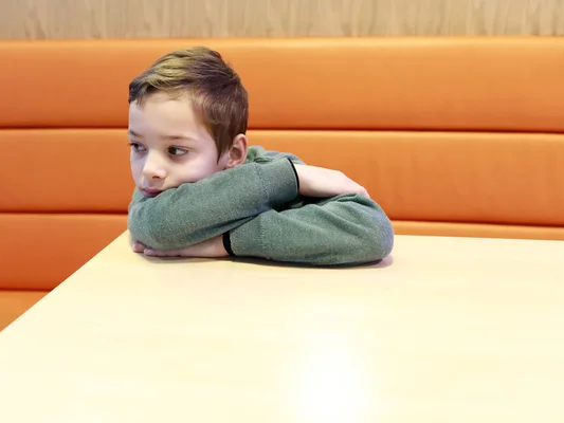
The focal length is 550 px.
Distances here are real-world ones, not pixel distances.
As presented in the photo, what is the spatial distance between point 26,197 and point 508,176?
1126 millimetres

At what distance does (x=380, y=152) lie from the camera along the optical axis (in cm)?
124

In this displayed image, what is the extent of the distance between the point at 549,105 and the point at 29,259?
49.9 inches

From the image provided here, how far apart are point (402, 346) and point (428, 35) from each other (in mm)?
947

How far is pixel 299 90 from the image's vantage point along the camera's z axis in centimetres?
123

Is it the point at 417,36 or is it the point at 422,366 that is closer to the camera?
the point at 422,366

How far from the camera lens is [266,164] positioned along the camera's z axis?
2.58 ft

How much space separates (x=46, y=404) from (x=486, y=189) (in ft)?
3.43

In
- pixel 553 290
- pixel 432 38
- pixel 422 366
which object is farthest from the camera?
pixel 432 38

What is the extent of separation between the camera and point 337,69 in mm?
1215

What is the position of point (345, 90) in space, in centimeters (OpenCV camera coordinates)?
(14, -27, 122)

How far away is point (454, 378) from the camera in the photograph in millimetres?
464

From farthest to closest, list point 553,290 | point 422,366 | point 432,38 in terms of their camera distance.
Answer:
1. point 432,38
2. point 553,290
3. point 422,366

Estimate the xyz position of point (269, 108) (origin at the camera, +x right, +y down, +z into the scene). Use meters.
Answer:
(-0.03, -0.23, 1.25)

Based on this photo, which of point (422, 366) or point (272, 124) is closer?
point (422, 366)

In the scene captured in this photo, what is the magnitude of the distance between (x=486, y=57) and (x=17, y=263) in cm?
121

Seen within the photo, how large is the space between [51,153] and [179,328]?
908mm

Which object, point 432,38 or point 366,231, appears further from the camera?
point 432,38

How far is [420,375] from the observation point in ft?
1.53

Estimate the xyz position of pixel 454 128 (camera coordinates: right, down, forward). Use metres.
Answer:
(0.38, -0.19, 1.23)

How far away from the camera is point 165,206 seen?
75 centimetres

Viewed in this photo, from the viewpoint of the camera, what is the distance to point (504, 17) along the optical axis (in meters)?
1.24

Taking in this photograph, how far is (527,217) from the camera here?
4.06 feet
